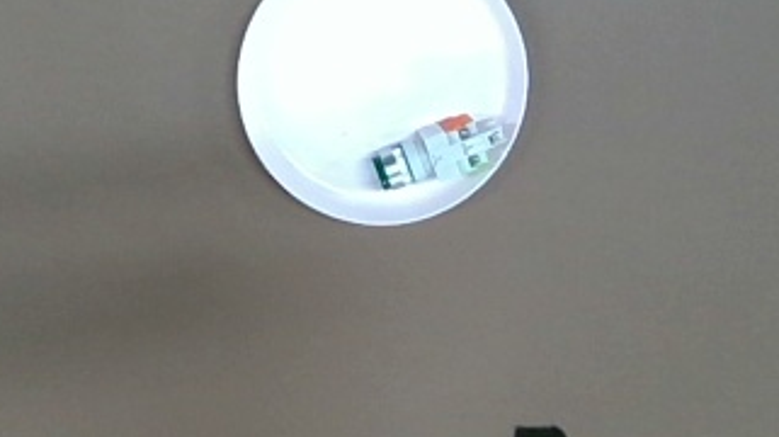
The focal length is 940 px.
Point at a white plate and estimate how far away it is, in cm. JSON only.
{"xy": [382, 40], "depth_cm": 60.9}
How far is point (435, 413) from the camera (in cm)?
64.4
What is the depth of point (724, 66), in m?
0.61
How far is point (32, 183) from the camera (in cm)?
62.6
